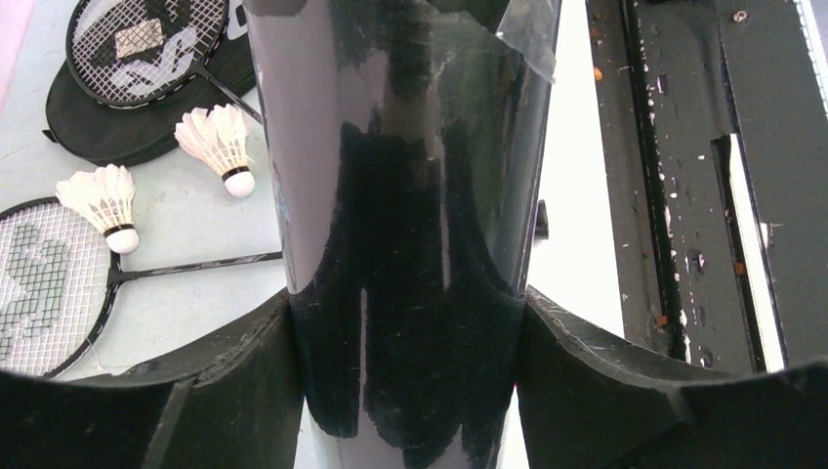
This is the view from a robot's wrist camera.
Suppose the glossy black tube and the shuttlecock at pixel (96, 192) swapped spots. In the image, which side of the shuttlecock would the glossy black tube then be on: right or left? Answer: Left
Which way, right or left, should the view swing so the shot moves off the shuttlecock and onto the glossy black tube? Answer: Right
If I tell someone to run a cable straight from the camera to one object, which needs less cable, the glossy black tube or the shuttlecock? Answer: The glossy black tube
